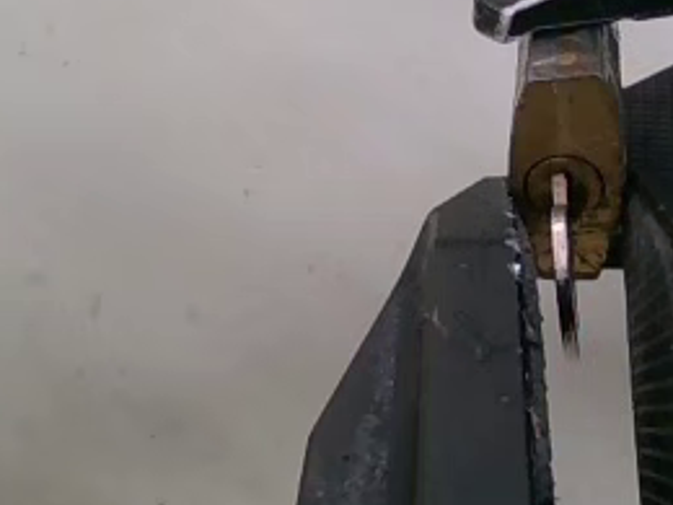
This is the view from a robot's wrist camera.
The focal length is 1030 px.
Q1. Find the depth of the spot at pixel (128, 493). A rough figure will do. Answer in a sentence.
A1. The distance between the lens and the spot at pixel (128, 493) is 0.17 m.

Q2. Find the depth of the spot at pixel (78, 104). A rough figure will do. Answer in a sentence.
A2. The distance between the lens and the spot at pixel (78, 104) is 0.21 m.

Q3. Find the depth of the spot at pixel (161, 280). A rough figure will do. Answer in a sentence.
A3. The distance between the lens and the spot at pixel (161, 280) is 0.20 m.

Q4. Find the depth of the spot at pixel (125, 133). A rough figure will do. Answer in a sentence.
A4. The distance between the lens and the spot at pixel (125, 133) is 0.21 m.

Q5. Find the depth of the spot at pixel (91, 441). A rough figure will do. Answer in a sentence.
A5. The distance between the lens and the spot at pixel (91, 441) is 0.17 m.

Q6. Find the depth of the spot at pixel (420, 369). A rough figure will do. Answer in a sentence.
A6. The distance between the lens and the spot at pixel (420, 369) is 0.07 m.

